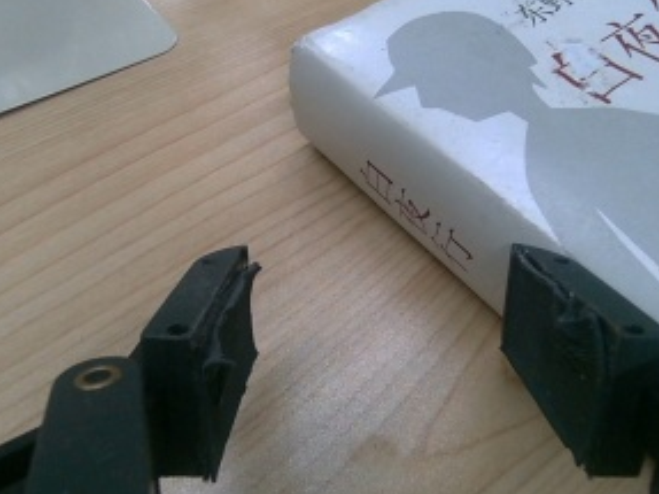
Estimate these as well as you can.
Okay, pixel <639, 400> versus pixel <531, 184>: which one's closer to the camera? Format: JSON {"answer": "pixel <639, 400>"}
I need to know: is pixel <274, 384> over 3 inches from the camera? Format: JSON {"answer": true}
Determine the distance from pixel <256, 63> to pixel <274, 384>. In inches, please. Format: JSON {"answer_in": 4.9}
Give me the depth of pixel <306, 263>. In inches, please. Format: JSON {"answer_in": 5.4}
Pixel <83, 426> vs pixel <625, 76>: is the first one farther from the camera? Format: JSON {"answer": false}
How far back from the lens is pixel <256, 63> (inches)? Format: JSON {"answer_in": 7.4}
Say how far pixel <531, 184> is from pixel <625, 76>. In inches, please. Format: JSON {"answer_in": 1.7}
